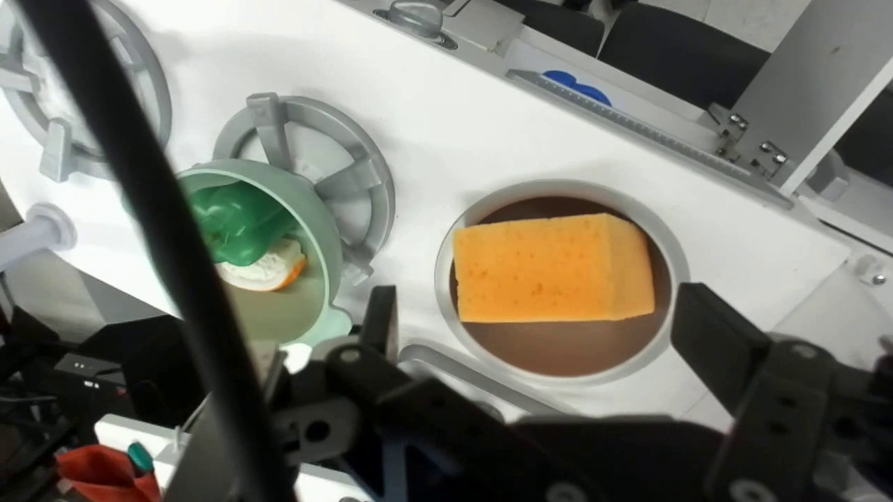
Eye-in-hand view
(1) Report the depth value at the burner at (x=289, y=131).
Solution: roughly 32.7cm
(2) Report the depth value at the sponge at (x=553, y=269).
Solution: roughly 29.1cm
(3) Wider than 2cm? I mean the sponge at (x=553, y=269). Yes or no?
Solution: yes
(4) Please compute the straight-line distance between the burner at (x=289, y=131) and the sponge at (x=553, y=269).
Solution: roughly 18.7cm
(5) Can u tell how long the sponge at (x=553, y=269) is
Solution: roughly 12.0cm
